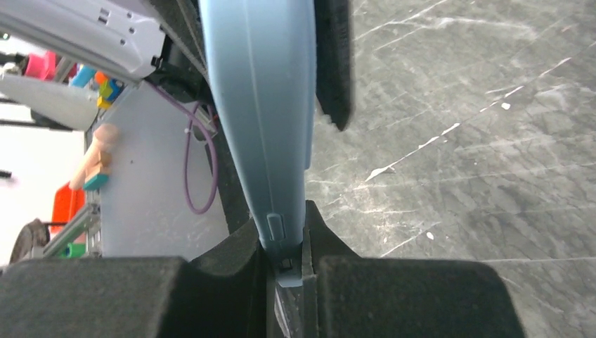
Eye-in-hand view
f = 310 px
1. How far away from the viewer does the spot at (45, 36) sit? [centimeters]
33.5 centimeters
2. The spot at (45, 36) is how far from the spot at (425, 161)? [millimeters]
436 millimeters
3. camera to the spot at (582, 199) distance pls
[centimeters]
24.1 centimeters
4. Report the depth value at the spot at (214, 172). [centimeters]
45.2 centimeters
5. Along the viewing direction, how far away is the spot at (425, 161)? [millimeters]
317 millimeters
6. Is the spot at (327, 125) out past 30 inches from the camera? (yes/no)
no
